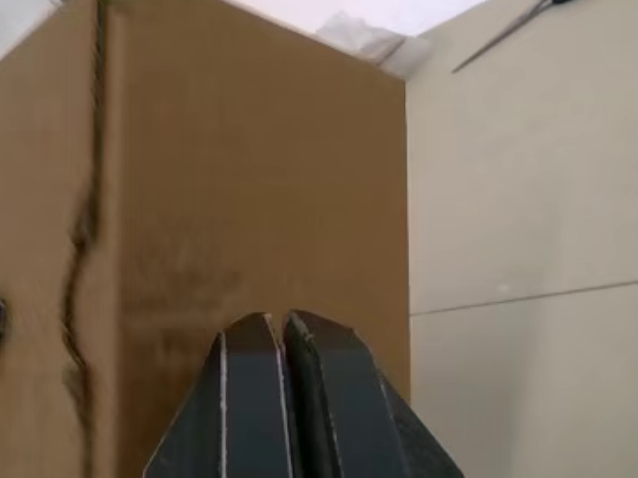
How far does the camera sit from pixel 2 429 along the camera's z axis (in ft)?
0.372

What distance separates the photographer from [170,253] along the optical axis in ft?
0.311

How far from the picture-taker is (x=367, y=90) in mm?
132

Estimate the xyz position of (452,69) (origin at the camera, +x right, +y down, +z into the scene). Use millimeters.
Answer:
(103, -133, 578)

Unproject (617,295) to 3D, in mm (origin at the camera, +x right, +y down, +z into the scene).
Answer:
(112, 22, 276)

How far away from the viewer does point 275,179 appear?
0.112 m

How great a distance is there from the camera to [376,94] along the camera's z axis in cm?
13.4

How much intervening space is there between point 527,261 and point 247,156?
245mm

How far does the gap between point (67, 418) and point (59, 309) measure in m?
0.016

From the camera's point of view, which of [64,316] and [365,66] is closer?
[64,316]

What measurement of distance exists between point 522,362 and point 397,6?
1.652 ft

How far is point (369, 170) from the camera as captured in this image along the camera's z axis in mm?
130

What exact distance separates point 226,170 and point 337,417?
4.8 centimetres

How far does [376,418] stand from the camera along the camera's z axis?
0.069 m

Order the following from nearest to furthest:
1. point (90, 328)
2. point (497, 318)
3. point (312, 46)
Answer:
1. point (90, 328)
2. point (312, 46)
3. point (497, 318)

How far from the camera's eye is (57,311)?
9.6 cm

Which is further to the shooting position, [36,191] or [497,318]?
[497,318]

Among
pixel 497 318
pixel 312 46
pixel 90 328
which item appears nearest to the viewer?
pixel 90 328

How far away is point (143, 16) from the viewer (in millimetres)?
96

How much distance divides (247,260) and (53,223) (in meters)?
0.030

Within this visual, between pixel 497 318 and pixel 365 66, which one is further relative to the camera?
pixel 497 318

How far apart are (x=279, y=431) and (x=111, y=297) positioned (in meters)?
0.034

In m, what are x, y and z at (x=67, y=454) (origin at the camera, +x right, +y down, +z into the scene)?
(-0.035, 0.030, 0.091)
